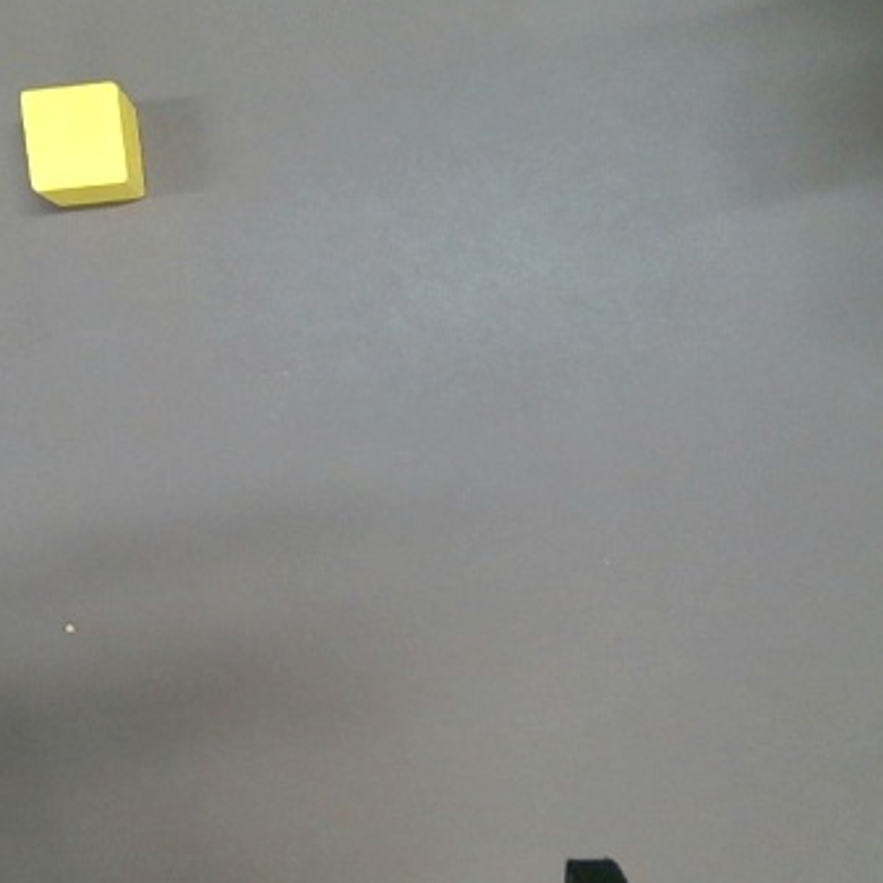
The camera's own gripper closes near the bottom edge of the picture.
> How far must the arm move sideways so the gripper is aligned with the yellow block? Report lengths in cm. Roughly is fine.
Left 11 centimetres
> How much further along its pointing direction must the tool tip go to reach the level of the yellow block? Report lengths in cm. Roughly is fine.
~36 centimetres
> In the tool frame, what's the up-or-down component of the offset to the yellow block from the tool axis? Report lengths in cm. Roughly is fine.
Up 21 centimetres
